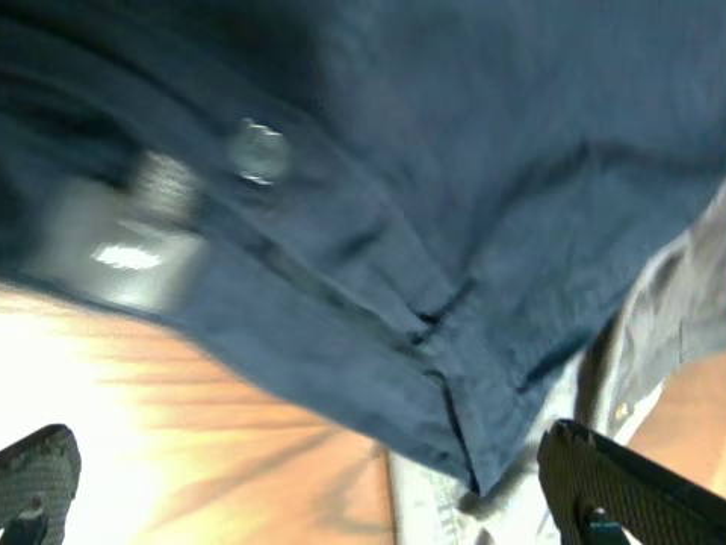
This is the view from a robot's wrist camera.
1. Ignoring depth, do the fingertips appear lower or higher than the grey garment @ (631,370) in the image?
lower
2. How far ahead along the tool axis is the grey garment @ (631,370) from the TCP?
23.8 centimetres
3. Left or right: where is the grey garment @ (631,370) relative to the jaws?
right
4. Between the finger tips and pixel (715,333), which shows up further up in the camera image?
pixel (715,333)
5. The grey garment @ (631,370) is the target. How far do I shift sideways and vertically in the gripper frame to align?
25.0 centimetres right, then 16.2 centimetres down
